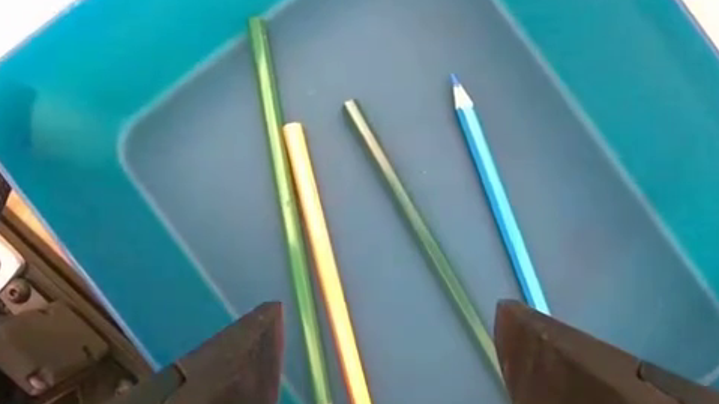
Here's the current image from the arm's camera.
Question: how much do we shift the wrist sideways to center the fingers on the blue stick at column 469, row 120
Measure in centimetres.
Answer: Right 4.0 centimetres

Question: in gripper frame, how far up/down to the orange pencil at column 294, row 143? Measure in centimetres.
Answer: Up 2.4 centimetres

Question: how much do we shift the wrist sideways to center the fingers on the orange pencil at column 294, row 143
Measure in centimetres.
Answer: Left 3.2 centimetres

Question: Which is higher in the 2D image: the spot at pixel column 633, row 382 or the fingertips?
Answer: The fingertips

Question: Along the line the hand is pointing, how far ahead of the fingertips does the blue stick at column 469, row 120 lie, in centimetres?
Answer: Approximately 10.8 centimetres

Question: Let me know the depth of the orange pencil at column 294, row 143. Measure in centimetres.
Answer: Approximately 20.1 centimetres

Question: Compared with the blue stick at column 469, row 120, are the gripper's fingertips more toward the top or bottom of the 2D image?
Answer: Bottom

